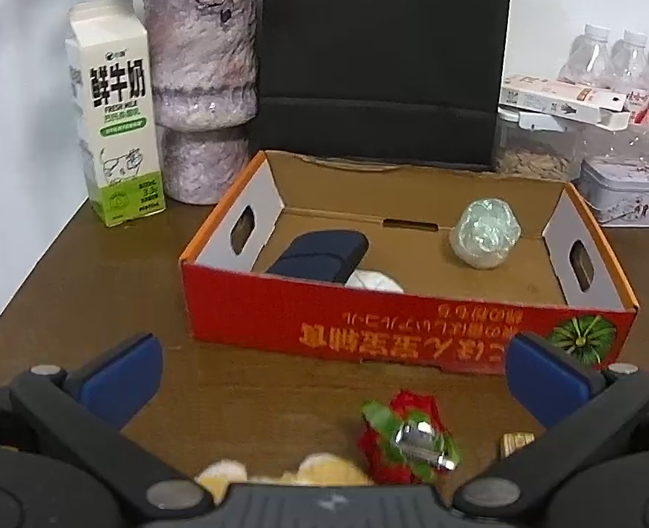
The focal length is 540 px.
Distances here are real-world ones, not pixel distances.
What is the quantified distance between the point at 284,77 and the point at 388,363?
313 millimetres

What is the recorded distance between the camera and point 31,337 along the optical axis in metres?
0.40

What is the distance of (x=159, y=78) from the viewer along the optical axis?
1.703ft

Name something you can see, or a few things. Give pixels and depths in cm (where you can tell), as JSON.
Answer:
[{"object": "white crumpled wad", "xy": [374, 281]}, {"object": "dark blue case", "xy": [320, 254], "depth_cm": 44.4}, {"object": "yellow plush toy", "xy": [333, 471], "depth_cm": 25.0}, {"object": "black paper bag", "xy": [385, 40], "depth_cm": 51.2}, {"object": "open red cardboard box", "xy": [410, 334], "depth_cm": 37.3}, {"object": "milk carton", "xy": [115, 113], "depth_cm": 50.2}]

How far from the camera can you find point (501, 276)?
503 millimetres

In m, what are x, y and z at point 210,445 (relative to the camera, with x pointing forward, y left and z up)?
(0.330, 0.073, -0.118)

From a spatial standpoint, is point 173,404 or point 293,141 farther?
point 293,141

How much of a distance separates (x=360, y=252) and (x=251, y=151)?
20.7 centimetres

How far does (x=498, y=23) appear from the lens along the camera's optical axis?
48.7 centimetres

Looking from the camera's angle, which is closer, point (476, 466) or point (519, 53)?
point (476, 466)

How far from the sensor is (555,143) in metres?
0.57

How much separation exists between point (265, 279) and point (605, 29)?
0.53 metres

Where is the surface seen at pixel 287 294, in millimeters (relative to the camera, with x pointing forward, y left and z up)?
(368, 25, -21)

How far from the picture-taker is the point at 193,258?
38.6 centimetres

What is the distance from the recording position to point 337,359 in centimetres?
39.8

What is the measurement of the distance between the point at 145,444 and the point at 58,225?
545mm

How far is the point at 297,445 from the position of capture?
33.2 centimetres

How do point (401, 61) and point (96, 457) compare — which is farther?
point (401, 61)
